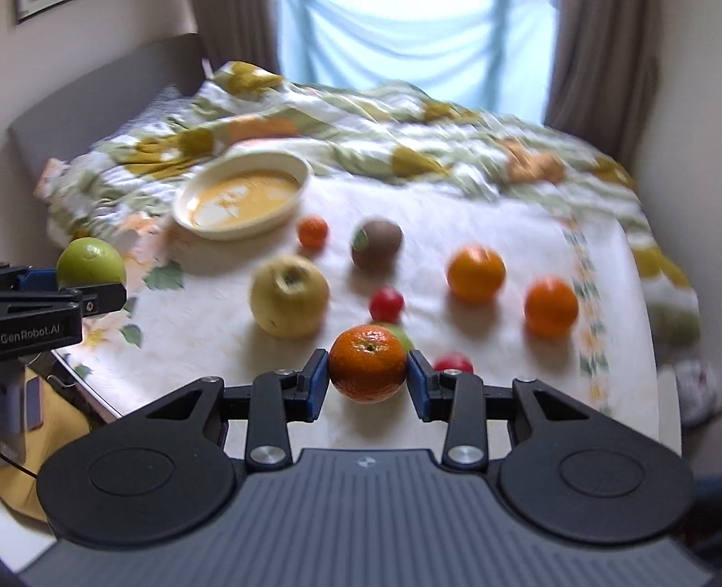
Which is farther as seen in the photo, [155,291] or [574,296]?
[155,291]

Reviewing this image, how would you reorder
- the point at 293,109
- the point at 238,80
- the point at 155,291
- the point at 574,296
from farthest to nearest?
the point at 238,80 > the point at 293,109 > the point at 155,291 > the point at 574,296

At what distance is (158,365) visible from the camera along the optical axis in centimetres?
26.8

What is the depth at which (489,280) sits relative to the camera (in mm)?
290

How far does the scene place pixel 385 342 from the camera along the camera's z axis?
130 millimetres

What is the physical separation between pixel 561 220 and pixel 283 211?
14.48 inches

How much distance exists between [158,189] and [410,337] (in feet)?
2.885

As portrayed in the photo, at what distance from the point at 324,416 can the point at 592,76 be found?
144.9cm

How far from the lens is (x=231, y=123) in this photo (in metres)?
0.922

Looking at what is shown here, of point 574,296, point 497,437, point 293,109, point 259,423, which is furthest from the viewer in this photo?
point 293,109

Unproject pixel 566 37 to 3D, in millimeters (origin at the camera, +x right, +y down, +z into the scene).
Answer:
(782, -929, 871)

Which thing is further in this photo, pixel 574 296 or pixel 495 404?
pixel 574 296

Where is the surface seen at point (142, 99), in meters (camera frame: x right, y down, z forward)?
(-0.965, -0.771, 1.070)

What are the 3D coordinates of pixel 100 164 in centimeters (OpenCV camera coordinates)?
(-81.5, -34.9, 75.4)

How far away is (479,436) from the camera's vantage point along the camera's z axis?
0.206ft

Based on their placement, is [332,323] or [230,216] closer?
[332,323]

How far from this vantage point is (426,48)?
1.239m

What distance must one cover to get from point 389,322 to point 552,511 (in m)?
0.255

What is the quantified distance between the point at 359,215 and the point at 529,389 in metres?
0.348

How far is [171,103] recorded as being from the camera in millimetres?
1144

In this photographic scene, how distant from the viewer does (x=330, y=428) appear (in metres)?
0.235

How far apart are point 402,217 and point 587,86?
1.213m

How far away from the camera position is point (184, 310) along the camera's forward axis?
0.312m
